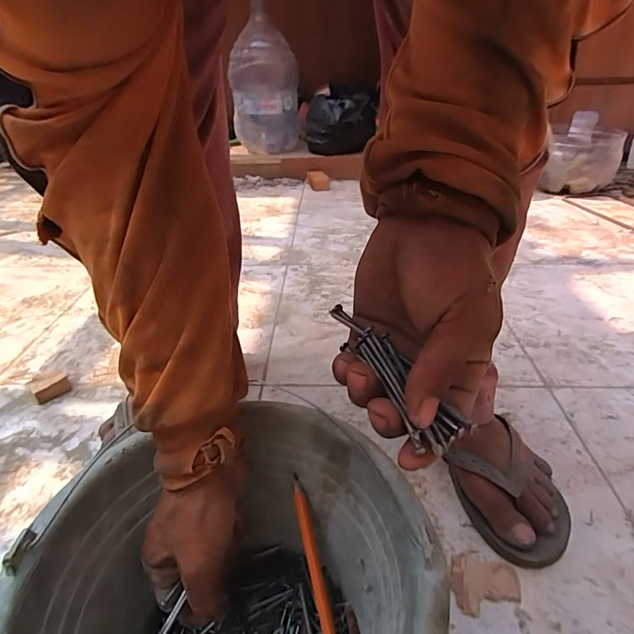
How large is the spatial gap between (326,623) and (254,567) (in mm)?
95

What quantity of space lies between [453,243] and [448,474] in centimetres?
34.7

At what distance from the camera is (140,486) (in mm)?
317

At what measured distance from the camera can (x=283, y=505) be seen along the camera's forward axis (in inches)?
14.56

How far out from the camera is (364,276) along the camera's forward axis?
0.810 feet

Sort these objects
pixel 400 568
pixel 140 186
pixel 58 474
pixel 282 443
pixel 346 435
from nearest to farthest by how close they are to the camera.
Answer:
1. pixel 140 186
2. pixel 400 568
3. pixel 346 435
4. pixel 282 443
5. pixel 58 474

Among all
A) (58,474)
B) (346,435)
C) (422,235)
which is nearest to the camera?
(422,235)

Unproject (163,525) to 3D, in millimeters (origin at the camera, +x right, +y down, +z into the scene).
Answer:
(-100, 136, 274)

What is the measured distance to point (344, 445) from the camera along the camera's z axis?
0.308 m

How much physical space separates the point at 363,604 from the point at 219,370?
207mm

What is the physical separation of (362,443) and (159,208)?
0.672 feet

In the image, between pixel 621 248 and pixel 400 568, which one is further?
pixel 621 248

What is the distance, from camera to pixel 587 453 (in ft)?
1.604

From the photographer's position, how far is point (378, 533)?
0.287 m

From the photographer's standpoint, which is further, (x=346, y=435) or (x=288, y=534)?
(x=288, y=534)

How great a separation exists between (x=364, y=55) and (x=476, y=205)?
205.5 centimetres

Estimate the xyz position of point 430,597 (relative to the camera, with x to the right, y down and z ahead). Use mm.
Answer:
(58, 144, 217)

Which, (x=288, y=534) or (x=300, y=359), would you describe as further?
(x=300, y=359)

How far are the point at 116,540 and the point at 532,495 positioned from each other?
1.207 ft

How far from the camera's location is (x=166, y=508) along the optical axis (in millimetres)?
277

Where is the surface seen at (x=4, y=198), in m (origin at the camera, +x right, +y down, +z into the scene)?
(-1.113, -0.422, 1.499)

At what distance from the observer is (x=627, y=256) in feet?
3.199

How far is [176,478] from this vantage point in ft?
0.884
